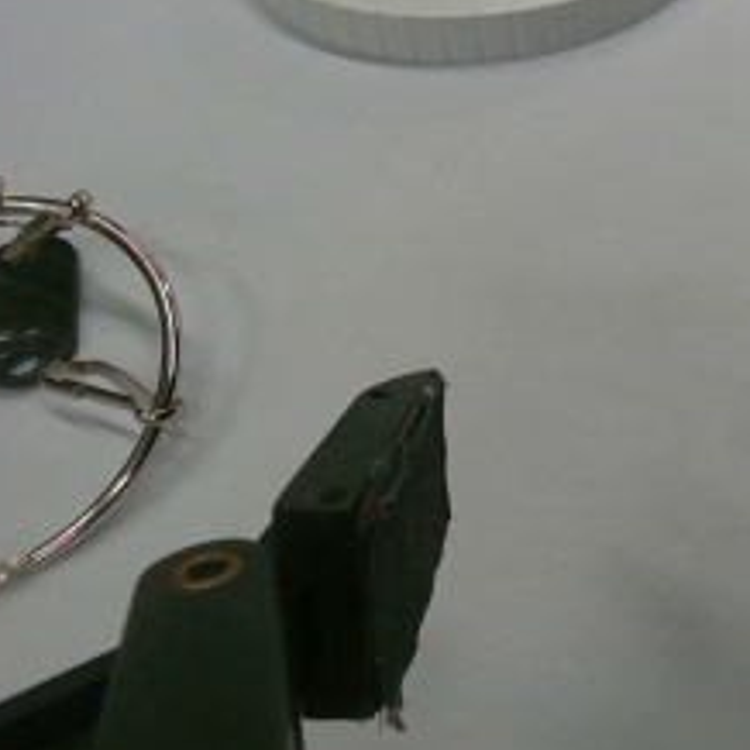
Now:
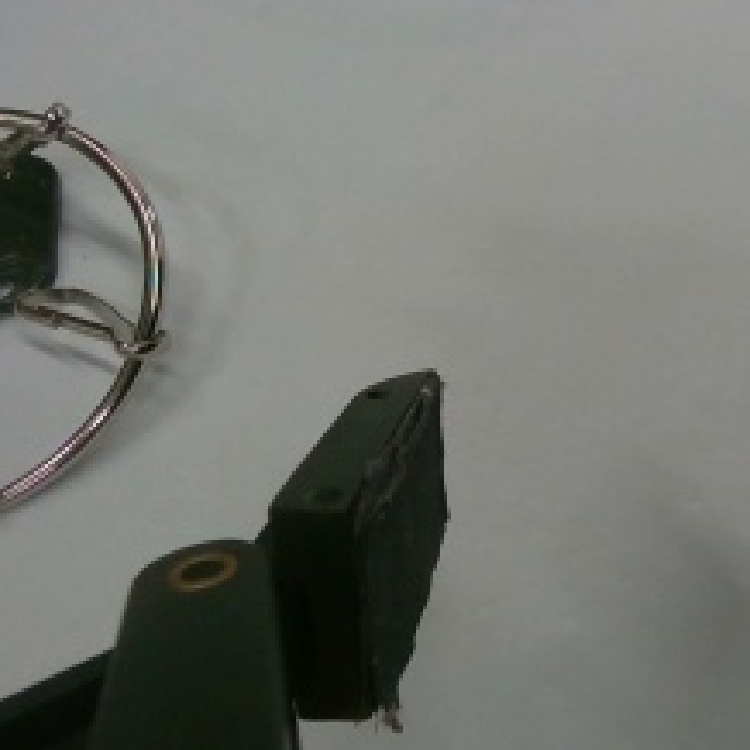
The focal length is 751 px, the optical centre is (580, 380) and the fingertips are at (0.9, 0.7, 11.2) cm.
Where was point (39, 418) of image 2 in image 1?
[63, 484]
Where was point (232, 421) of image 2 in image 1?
[246, 481]
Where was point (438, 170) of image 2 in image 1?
[434, 234]
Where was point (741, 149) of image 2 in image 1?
[723, 198]
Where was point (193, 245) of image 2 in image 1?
[205, 314]
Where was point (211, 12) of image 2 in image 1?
[218, 96]
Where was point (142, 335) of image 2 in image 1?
[160, 403]
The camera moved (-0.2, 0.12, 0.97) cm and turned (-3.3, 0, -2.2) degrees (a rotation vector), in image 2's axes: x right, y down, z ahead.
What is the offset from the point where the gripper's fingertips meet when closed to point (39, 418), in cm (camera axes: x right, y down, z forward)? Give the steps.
In image 1: (63, 484)
Lens distortion: small
With the camera's turn undone = (63, 484) rotated by (3.3, 0, 2.2) degrees = (63, 420)
Shift in x = 63 - 39 = 24 px
Pixels from centre = 63 - 580 = -517 px
Depth = (focal length · move right - pixels from centre · move ahead) / shift = (751 · (-0.2) - (-517) · 0.97) / 24 = (-150.2 - (-501.49)) / 24 = 351.29 / 24 = 14.6 cm
Right of the camera = (x - centre x) · depth / focal length = (39 - 580) · 14.6 / 751 = -10.5 cm
Down from the camera = (y - centre y) · depth / focal length = (418 - 380) · 14.6 / 751 = 0.7 cm
Offset = (right, down, depth) - fingertips = (-10.5, 0.7, 14.6) - (0.9, 0.7, 11.2) = (-11.4, 0.0, 3.4) cm
Would closing now pinch that exact spot? no
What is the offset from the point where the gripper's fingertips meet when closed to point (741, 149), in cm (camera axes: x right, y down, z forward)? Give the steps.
In image 1: (723, 198)
Lens distortion: small
With the camera's turn undone = (723, 198) rotated by (3.3, 0, 2.2) degrees = (733, 157)
Shift in x = 733 - 741 = -8 px, too small to triangulate
Estimated depth ≈ 18.3 cm
Right of the camera = (x - centre x) · depth / focal length = (741 - 580) · 18.3 / 751 = 3.9 cm
Down from the camera = (y - centre y) · depth / focal length = (149 - 380) · 18.3 / 751 = -5.6 cm
Offset = (right, down, depth) - fingertips = (3.9, -5.6, 18.3) - (0.9, 0.7, 11.2) = (3.0, -6.3, 7.1) cm
Would closing now pinch that exact spot? no
